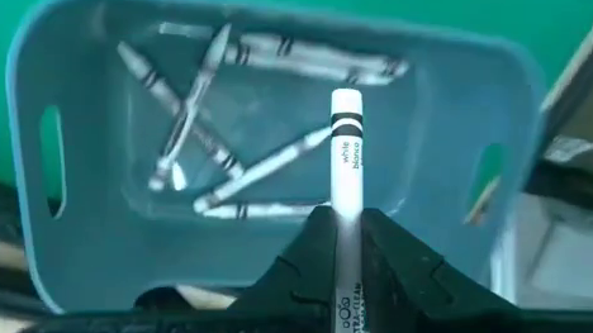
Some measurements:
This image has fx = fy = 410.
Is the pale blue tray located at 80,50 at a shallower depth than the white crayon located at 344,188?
no
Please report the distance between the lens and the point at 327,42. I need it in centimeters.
The point at 327,42 sits about 21.8 cm away.
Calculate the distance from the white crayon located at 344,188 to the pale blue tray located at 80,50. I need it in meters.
Looks like 0.137 m.
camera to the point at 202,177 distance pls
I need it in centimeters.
The depth is 23.8 cm.
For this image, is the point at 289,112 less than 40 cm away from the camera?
yes
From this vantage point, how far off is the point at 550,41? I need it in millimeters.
Close to 247 mm.
